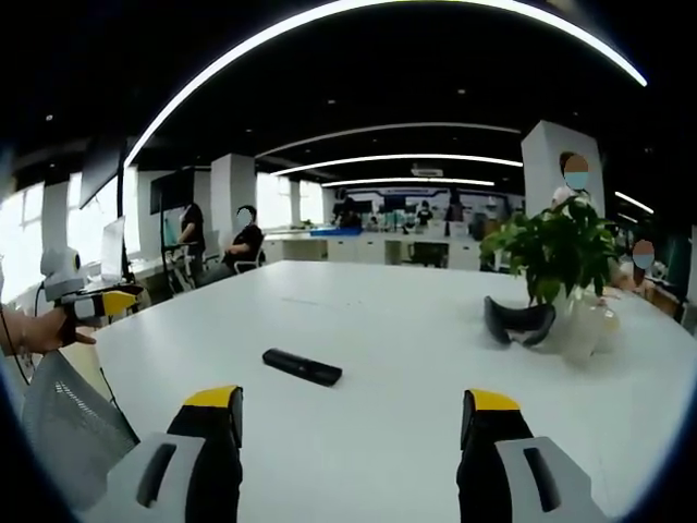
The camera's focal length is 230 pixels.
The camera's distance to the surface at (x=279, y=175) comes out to 4.68m.
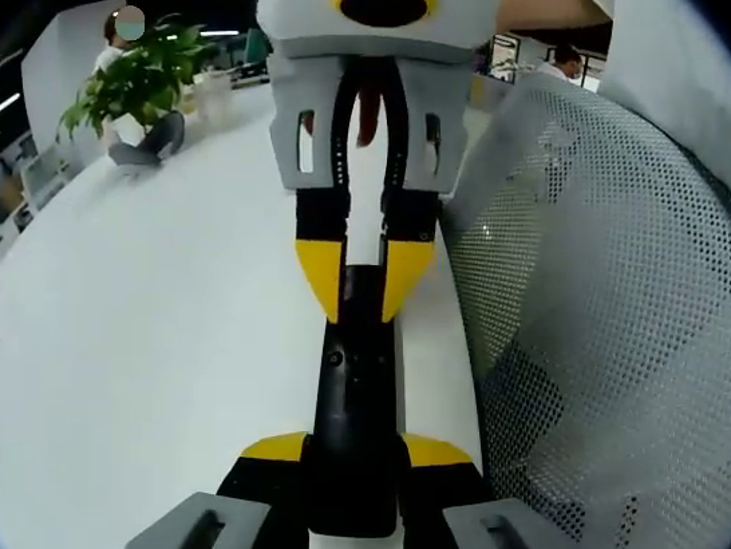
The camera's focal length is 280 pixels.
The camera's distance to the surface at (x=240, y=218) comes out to 0.25m.
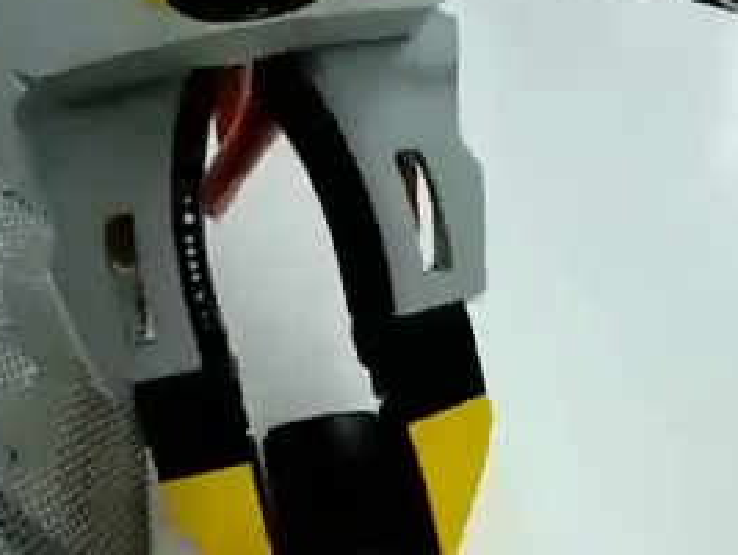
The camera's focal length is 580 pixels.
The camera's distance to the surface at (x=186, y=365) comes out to 0.11m.
